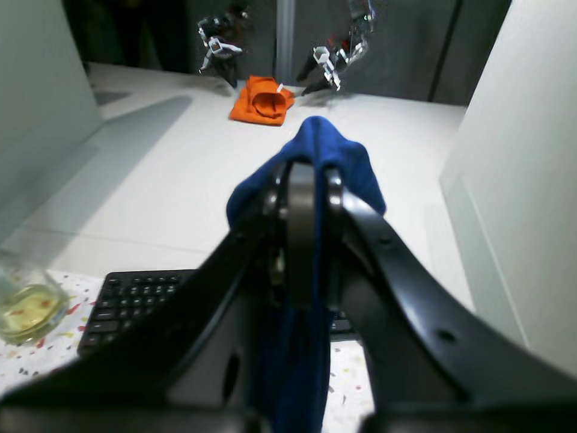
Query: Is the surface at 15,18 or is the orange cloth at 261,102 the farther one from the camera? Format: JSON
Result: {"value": "orange cloth at 261,102"}
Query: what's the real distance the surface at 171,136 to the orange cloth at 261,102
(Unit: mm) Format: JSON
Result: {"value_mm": 288}
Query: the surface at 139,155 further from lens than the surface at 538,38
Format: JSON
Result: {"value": true}
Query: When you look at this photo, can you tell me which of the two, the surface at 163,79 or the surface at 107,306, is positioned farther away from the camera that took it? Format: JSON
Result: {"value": "surface at 163,79"}
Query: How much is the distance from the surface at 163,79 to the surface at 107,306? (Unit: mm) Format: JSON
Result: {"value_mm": 935}
